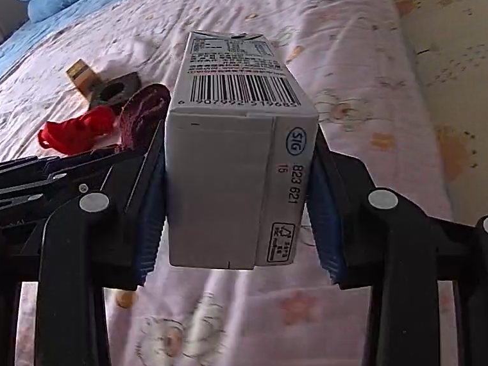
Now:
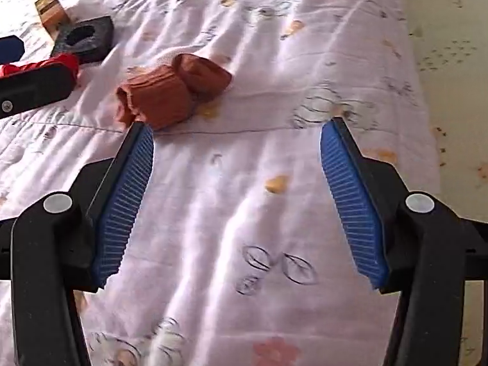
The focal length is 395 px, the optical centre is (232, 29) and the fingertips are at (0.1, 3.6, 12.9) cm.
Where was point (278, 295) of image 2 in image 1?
[298, 258]
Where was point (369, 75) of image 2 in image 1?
[364, 77]
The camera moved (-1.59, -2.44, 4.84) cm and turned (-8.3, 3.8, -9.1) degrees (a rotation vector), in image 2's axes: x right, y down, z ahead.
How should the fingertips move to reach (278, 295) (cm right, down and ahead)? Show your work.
Match in image 1: (298, 258)
Lens distortion: too large to triangulate
Depth by eye: about 14.7 cm
Right of the camera: about 2.1 cm
Down from the camera: about 11.9 cm
From the fingertips = (right, down, depth) - fingertips = (2.1, 11.9, 14.7) - (0.1, 3.6, 12.9) = (2.0, 8.3, 1.8) cm
Between the fingers? no
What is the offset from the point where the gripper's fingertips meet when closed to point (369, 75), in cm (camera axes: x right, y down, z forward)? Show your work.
Match in image 1: (364, 77)
Lens distortion: small
With the camera's turn undone = (364, 77) rotated by (8.3, -3.8, 9.1) degrees = (330, 37)
Parallax in x = 330 - 369 = -39 px
Pixels from centre = 330 - 232 = 98 px
Depth = (focal length * move right - pixels from centre * move ahead) / parallax = (395 * (-1.59) - 98 * 4.84) / (-39) = (-628.05 - 474.32) / (-39) = -1102.37 / (-39) = 28.3 cm
Right of the camera: about 10.3 cm
Down from the camera: about 3.4 cm
From the fingertips = (right, down, depth) - fingertips = (10.3, 3.4, 28.3) - (0.1, 3.6, 12.9) = (10.2, -0.2, 15.4) cm
Between the fingers? no
